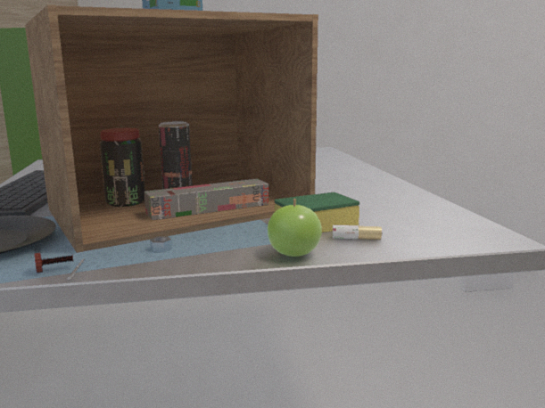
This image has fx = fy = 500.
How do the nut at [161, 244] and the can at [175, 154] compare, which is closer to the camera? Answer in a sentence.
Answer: Between the nut at [161, 244] and the can at [175, 154], the one that comes first in depth is the nut.
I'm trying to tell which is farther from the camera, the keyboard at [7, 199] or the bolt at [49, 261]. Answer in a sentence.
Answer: Of the keyboard at [7, 199] and the bolt at [49, 261], the more remote from the camera is the keyboard.
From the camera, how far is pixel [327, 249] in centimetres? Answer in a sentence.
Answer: The range from the camera to pixel [327, 249] is 65 cm.
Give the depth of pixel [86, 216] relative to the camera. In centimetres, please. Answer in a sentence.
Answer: Seen from the camera, pixel [86, 216] lies at a depth of 78 cm.
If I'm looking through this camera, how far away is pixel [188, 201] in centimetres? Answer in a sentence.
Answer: The distance from the camera to pixel [188, 201] comes out to 77 cm.
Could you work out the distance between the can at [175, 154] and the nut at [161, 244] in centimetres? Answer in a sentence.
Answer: The can at [175, 154] and the nut at [161, 244] are 24 cm apart.
